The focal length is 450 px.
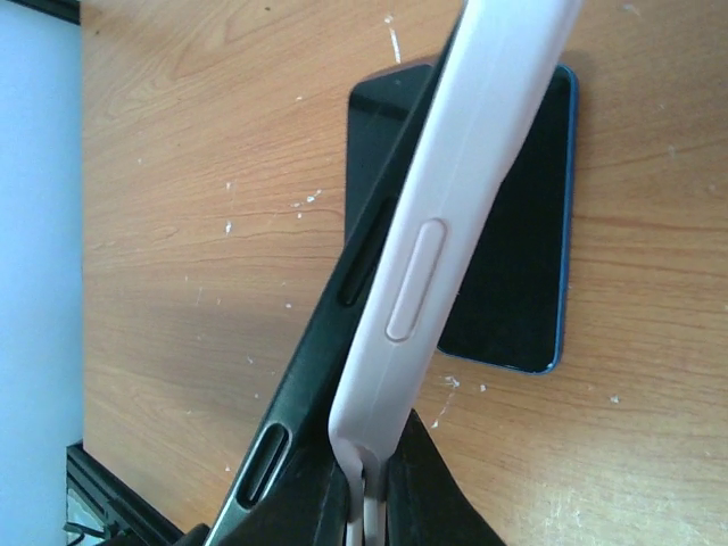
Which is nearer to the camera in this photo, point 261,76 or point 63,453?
point 261,76

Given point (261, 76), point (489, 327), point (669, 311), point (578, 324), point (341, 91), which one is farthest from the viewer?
point (261, 76)

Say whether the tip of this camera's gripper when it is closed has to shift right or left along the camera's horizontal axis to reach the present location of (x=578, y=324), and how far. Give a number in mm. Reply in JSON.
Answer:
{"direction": "right", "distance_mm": 99}

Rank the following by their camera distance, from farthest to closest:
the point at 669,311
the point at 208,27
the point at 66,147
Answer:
the point at 66,147 > the point at 208,27 > the point at 669,311

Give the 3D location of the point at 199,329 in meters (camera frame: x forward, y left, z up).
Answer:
(0.444, 0.164, -0.058)

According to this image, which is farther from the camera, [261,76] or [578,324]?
[261,76]

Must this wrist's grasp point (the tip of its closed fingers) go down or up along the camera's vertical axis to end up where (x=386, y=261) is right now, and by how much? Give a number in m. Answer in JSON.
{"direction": "up", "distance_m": 0.034}

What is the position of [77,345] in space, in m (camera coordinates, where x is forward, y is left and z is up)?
(0.754, 0.489, -0.127)

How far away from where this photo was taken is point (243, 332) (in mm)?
392

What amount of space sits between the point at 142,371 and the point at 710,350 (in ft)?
1.822

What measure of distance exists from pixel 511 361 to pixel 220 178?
1.032 ft

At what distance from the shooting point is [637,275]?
191 millimetres

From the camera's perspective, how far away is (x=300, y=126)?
0.339m

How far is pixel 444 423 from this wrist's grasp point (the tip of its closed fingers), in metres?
0.177

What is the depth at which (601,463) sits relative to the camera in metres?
0.202

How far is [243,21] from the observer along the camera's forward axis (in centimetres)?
38.8

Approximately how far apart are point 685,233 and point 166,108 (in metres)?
0.495

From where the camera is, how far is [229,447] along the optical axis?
411 millimetres

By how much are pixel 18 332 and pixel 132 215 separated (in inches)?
13.12

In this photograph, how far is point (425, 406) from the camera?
0.871 ft

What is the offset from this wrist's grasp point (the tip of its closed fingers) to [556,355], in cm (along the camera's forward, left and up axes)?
(11.2, -8.9, -0.7)

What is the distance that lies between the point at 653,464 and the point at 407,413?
0.175m

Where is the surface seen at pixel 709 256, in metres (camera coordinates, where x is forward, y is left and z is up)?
(0.175, -0.137, 0.006)

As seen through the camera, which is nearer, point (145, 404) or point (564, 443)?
point (564, 443)

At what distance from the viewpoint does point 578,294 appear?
20.8 cm

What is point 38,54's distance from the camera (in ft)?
2.307

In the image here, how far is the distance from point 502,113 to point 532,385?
19.3 centimetres
